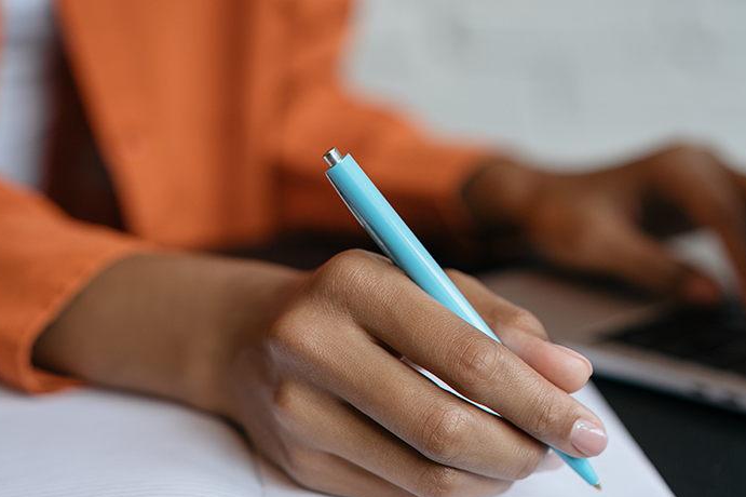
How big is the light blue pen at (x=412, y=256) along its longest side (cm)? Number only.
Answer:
14.1
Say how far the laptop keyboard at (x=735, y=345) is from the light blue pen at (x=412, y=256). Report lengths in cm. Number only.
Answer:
22.6
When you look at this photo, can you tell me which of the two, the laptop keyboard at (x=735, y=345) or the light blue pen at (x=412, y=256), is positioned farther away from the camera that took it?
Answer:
laptop keyboard
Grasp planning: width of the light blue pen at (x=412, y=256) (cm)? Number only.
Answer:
0.9
